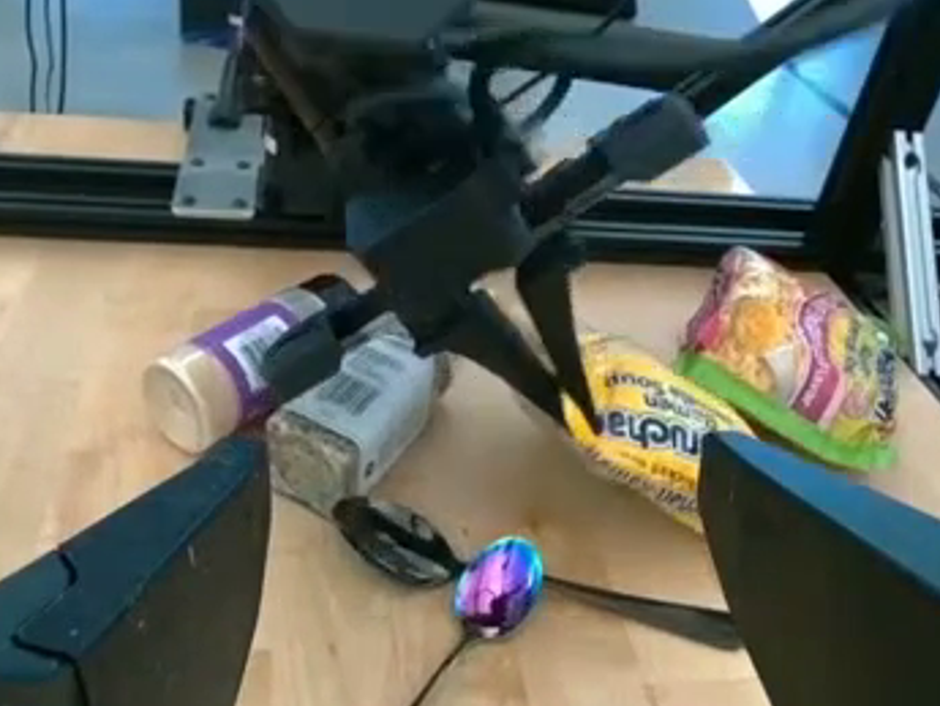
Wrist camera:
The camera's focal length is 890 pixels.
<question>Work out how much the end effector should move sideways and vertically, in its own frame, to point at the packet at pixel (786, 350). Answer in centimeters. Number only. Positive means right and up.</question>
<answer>[18.7, -11.7]</answer>
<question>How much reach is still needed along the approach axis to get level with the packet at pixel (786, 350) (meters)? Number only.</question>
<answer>0.318</answer>
